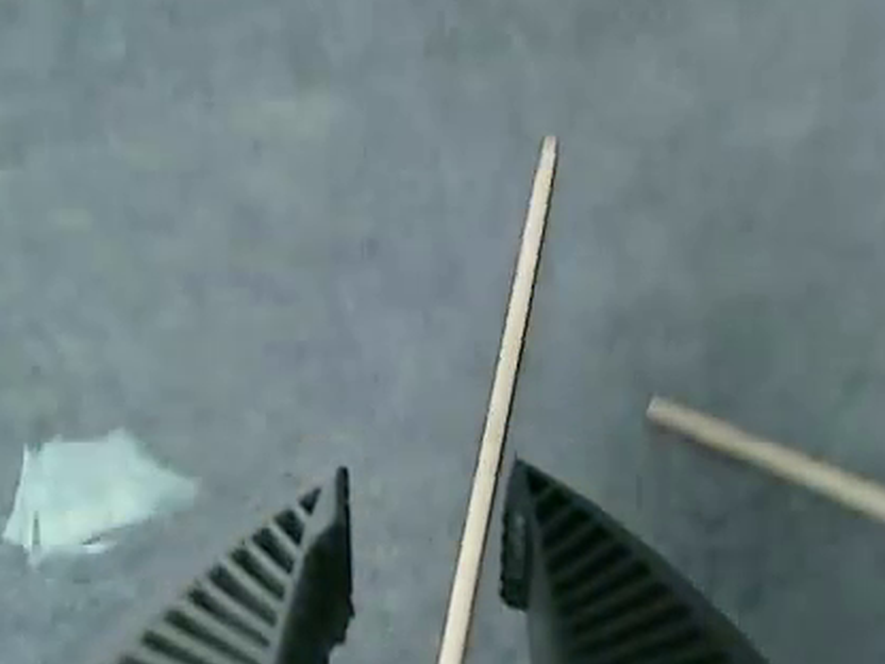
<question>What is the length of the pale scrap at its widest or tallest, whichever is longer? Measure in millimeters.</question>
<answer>54 mm</answer>
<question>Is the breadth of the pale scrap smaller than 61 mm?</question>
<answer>Yes</answer>
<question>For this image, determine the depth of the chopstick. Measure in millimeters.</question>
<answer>271 mm</answer>
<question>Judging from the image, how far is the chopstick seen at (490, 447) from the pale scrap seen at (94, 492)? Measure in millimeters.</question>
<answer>119 mm</answer>
